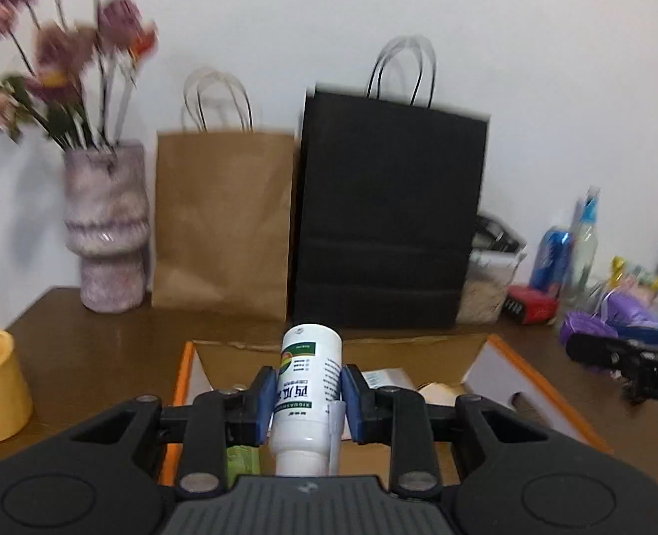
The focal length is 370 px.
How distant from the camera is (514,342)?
0.53 meters

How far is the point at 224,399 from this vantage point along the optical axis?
0.322ft

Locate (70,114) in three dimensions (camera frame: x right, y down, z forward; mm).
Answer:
(-323, -199, 356)

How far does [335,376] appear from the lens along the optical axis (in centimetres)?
14.1

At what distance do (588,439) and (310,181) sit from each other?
0.42 m

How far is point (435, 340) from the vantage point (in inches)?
15.02

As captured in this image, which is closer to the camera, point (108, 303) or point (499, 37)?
point (108, 303)

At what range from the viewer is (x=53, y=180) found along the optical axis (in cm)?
49.2

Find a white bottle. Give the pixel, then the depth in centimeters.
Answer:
[308, 389], 13.1 centimeters

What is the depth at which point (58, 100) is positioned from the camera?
12.19 inches

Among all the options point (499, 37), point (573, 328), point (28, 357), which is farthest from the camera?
point (499, 37)

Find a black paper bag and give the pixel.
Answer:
[388,209]

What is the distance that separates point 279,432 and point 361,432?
0.03 m

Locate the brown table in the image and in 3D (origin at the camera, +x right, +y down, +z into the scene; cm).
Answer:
(112,328), at (-29.4, 8.1, 43.8)

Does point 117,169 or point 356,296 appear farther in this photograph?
point 356,296

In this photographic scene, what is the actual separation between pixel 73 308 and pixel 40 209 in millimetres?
207

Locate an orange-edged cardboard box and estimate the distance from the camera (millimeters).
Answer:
[546,398], 297 millimeters

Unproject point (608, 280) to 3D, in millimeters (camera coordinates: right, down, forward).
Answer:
(649, 23, 679)

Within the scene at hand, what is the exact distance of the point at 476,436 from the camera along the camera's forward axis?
0.246ft

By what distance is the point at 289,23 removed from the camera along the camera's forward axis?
47.4cm

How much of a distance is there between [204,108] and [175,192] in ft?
0.44

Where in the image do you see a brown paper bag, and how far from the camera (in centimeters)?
(222, 221), 49.9 centimeters
